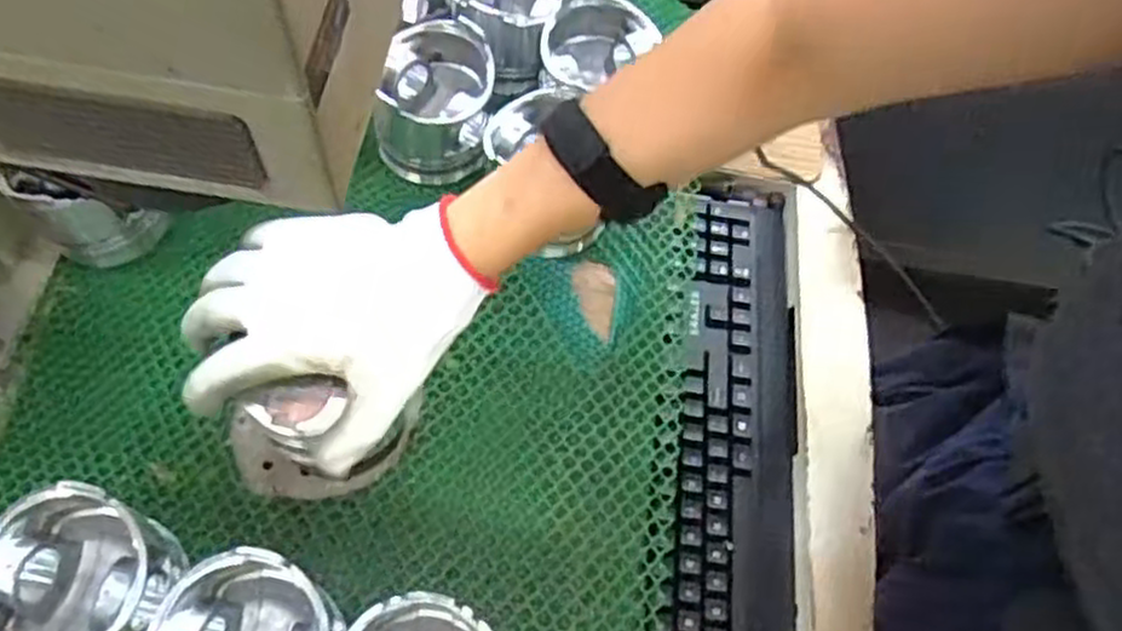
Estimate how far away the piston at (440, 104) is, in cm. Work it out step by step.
Edges: (452, 19), (414, 186)
Physical span ≈ 12.7 cm
Apparent span = √((452 - 414)² + (186 - 19)²) = 171 px
Focal length ≈ 860 px
Depth = focal length · physical span / apparent span = 860 · 12.7 / 171 = 63.9 cm
